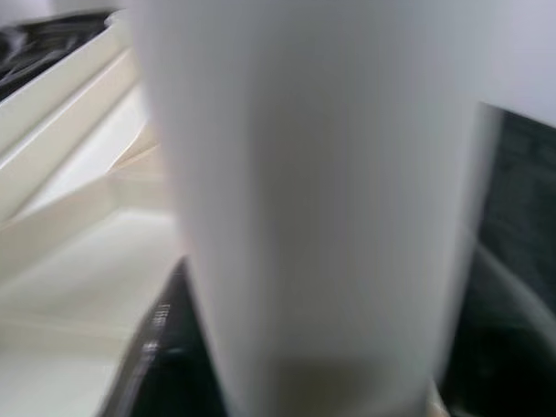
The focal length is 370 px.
The distance between the camera and the spot at 2,279 comes out to 0.21 m.
Seen from the camera, the spot at 29,109 lies at a depth of 0.31 m.
The depth of the spot at 357,287 is 0.06 m.
In the depth comparison of the spot at 317,351 and the spot at 304,1, the closer one is the spot at 304,1.
Between the spot at 357,287 and the spot at 304,1, the distance is 0.04 m.
The Euclidean distance from the spot at 87,45 to the spot at 2,279 measures 0.29 m.
